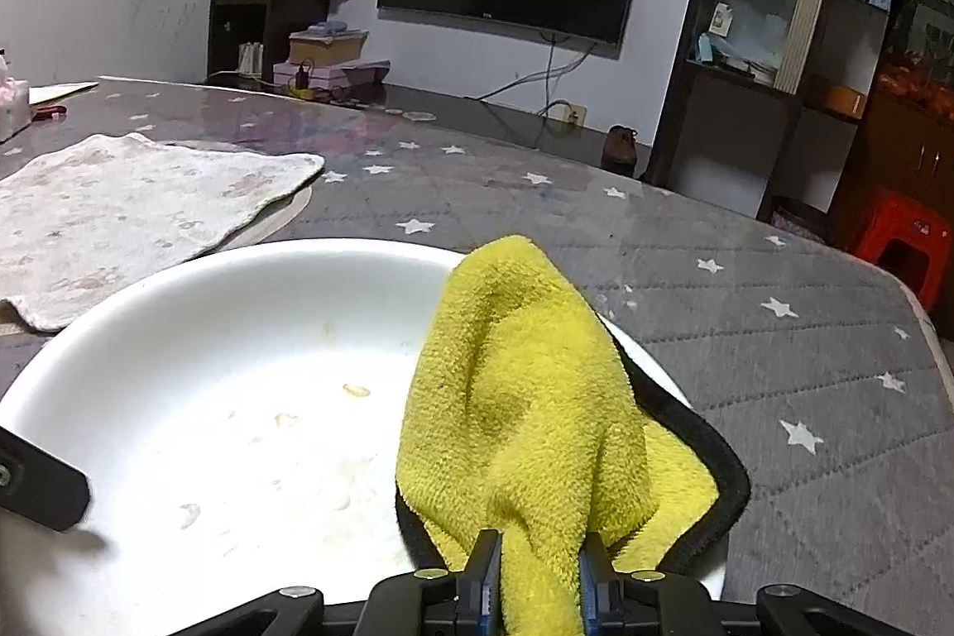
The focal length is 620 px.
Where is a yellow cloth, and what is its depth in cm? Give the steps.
Location: (534, 418)
Edge pixels: (408, 504), (691, 451)
Apparent size = sqrt((691 - 408)^2 + (504 - 451)^2) = 288 px
Actual size: about 7.7 cm
Distance = focal length * actual size / apparent size = 620 * 7.7 / 288 = 16.6 cm
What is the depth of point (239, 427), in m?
0.205
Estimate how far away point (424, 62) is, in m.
2.243
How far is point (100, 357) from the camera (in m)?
0.177
